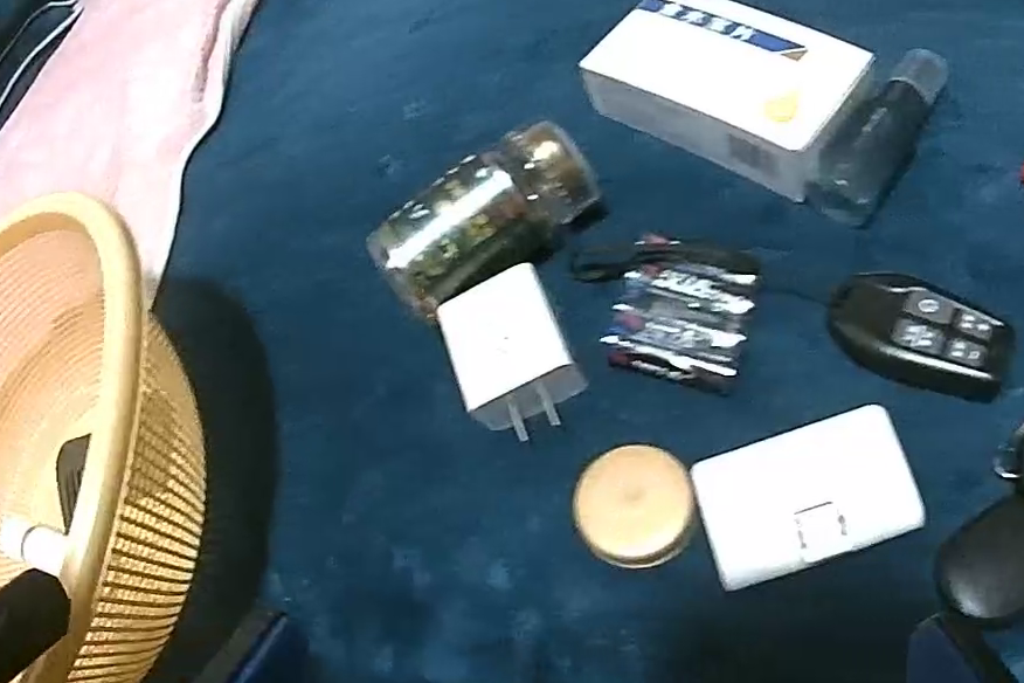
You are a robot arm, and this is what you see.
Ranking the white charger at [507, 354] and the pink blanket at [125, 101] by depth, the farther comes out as the pink blanket.
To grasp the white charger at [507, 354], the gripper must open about 4.1 centimetres.
